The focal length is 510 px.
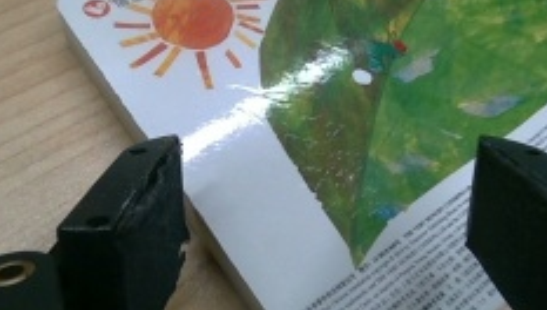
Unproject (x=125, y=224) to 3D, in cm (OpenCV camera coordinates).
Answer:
(-2.0, 0.9, 6.9)

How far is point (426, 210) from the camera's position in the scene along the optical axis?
0.12 m

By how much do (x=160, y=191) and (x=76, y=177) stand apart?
0.169 ft

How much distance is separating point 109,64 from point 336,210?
7.0 centimetres

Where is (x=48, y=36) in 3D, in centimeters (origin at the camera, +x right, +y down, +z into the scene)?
(-6.4, -3.4, 14.4)

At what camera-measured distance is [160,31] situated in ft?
0.46

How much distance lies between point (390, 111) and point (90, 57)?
0.08 meters

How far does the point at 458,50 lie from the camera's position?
6.10 inches

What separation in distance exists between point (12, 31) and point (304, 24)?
0.272ft

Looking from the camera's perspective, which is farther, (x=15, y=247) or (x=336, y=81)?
(x=336, y=81)

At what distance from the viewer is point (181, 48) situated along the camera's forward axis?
139 mm

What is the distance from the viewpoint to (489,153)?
0.09 m

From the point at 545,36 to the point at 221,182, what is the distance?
12.0cm

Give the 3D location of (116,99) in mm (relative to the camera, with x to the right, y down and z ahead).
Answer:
(-40, -14, 131)

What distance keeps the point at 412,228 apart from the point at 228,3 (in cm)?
8.3

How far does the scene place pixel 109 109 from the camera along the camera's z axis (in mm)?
135

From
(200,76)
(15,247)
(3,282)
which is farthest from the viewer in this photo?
(200,76)

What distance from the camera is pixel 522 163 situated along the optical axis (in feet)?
0.27

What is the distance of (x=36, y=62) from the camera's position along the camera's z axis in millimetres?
138

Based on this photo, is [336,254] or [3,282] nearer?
[3,282]

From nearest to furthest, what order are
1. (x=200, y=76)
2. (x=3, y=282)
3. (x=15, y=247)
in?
1. (x=3, y=282)
2. (x=15, y=247)
3. (x=200, y=76)

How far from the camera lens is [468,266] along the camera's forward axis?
0.11 metres

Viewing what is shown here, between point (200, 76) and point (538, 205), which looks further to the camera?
point (200, 76)
